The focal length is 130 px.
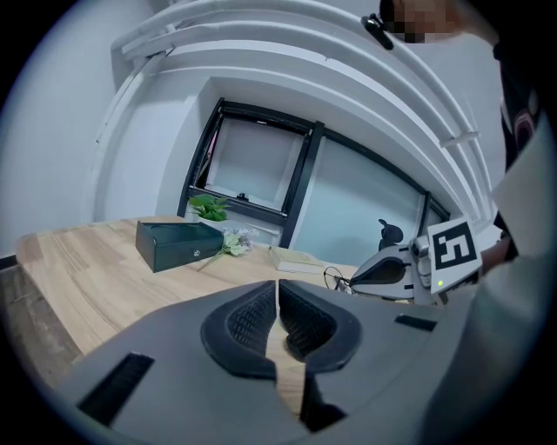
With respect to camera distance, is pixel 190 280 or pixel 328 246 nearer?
pixel 190 280

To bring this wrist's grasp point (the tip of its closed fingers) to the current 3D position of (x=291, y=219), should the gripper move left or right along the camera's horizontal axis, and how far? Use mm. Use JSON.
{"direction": "right", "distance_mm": 96}

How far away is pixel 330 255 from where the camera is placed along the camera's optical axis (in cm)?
117.4

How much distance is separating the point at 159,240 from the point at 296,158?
45.54 inches

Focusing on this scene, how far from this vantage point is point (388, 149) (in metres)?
0.893

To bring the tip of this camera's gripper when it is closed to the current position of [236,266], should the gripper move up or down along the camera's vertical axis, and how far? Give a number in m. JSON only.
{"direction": "down", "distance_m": 0.100}

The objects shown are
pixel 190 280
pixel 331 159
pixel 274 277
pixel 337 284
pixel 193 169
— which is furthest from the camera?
pixel 331 159

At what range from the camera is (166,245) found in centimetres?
25.0

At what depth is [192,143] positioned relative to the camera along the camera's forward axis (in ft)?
2.714

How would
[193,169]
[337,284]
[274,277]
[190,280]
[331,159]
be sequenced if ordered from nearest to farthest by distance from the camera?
1. [190,280]
2. [274,277]
3. [337,284]
4. [193,169]
5. [331,159]

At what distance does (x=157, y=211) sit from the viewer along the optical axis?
704 millimetres

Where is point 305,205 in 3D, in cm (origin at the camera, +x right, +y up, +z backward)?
(23.3, 12.6, -110.4)

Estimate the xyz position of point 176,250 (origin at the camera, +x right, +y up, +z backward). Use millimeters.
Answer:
(-253, -76, -276)

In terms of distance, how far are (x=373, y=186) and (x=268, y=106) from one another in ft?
4.051

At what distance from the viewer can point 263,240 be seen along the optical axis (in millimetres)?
1086

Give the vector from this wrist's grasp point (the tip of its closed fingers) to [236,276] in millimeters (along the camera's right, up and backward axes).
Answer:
(-128, -111, -243)

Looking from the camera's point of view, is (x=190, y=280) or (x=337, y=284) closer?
(x=190, y=280)

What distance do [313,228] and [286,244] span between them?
29.5 cm

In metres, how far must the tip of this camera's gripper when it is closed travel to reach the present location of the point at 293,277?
0.383

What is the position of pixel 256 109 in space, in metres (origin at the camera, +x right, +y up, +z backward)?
(-0.185, 0.964, -0.927)

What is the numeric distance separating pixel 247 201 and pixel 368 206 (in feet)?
3.815

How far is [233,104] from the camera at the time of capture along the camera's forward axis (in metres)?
0.905

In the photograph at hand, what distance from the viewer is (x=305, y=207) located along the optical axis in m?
1.106

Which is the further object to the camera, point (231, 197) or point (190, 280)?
point (231, 197)

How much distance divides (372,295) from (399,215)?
1.612 meters

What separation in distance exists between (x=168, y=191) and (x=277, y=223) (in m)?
0.846

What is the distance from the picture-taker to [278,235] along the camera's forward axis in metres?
1.080
